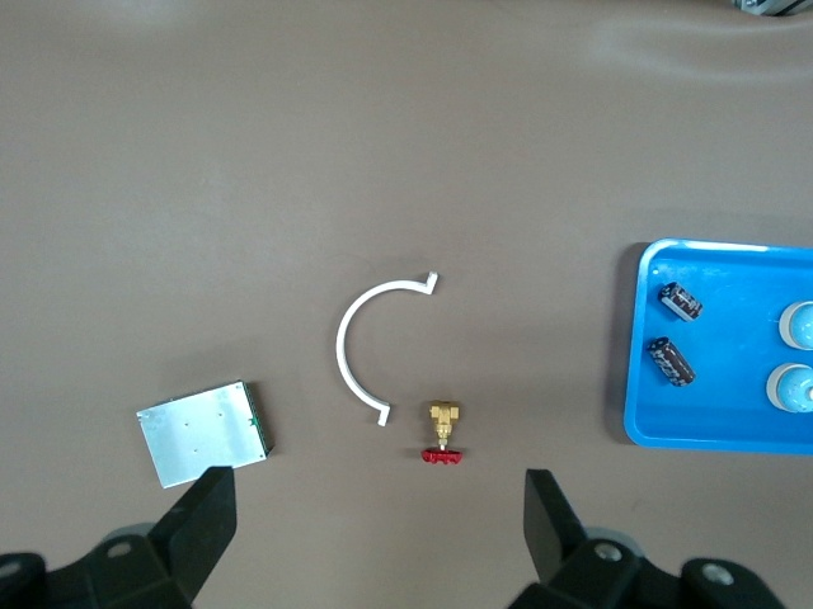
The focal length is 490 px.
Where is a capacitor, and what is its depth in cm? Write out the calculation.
Position in the image: (671, 359)
Edge pixels: (653, 338), (688, 385)
Apparent size = √((688 − 653)² + (385 − 338)²) = 59 px
Physical size ≈ 7.2 cm
Depth = focal length × physical size / apparent size = 490 × 7.2 / 59 = 59.8 cm
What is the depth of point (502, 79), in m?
0.61
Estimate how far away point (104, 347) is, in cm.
60.3
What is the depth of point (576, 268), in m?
0.63
